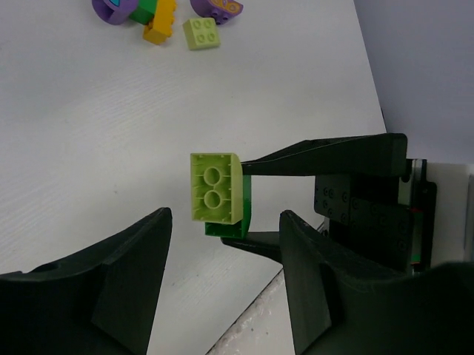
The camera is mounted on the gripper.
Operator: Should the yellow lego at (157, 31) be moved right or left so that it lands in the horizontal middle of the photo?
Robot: right
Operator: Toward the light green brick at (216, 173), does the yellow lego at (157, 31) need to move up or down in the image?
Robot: down
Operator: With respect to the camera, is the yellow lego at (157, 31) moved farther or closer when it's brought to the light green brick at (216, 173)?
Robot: closer
